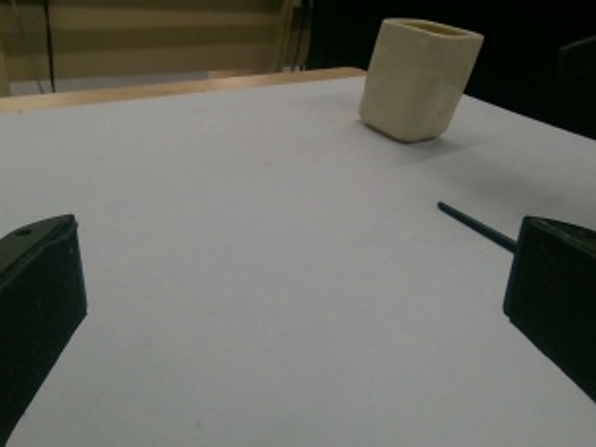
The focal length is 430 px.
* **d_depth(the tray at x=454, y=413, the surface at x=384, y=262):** No tray in view
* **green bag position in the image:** Not found
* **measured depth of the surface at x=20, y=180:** 279 mm
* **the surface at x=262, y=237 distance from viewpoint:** 282 mm
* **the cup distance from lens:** 427 mm
